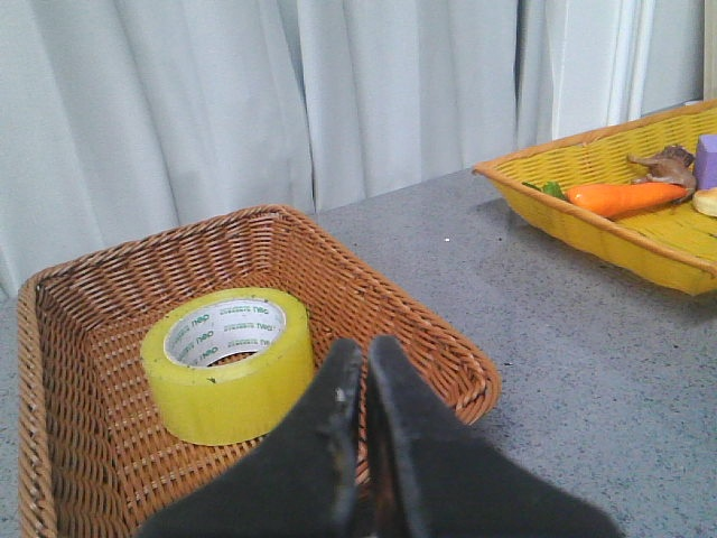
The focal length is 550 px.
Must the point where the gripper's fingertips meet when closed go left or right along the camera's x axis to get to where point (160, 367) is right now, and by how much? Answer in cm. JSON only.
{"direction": "left", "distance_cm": 12.2}

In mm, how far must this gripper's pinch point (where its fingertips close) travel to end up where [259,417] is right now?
243

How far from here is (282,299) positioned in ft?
1.322

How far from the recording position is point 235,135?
0.589m

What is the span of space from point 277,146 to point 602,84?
1.776 feet

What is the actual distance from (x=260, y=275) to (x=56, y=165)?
0.715 feet

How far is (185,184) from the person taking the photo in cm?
61.8

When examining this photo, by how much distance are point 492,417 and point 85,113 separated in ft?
1.479

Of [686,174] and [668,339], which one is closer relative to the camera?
[668,339]

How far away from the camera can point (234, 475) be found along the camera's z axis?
0.062 meters

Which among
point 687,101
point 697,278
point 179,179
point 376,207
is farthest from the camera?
point 687,101

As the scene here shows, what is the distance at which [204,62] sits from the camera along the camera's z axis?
0.553m

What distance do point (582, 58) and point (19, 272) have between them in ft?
2.572

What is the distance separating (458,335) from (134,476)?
0.213 m

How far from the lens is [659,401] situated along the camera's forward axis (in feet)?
1.206

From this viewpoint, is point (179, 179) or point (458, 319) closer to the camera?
point (458, 319)

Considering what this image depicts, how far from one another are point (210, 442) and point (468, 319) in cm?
22.9

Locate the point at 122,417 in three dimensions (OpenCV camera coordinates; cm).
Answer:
(-16.2, 11.7, 38.2)

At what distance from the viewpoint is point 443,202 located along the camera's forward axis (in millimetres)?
693

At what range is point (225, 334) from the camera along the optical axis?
0.398 metres

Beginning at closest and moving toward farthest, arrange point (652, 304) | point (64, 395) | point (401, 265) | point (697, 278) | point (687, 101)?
point (64, 395) → point (697, 278) → point (652, 304) → point (401, 265) → point (687, 101)

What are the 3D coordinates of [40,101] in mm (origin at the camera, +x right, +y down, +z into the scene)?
(-286, -130, 501)

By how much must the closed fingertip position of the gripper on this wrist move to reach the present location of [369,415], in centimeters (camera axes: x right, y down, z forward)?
(0.2, -0.4, -2.0)

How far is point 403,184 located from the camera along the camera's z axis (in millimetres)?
756

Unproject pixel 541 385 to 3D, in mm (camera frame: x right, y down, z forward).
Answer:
(128, 97, 391)

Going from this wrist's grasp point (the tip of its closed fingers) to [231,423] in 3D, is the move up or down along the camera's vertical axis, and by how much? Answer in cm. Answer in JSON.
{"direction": "down", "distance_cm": 7.4}
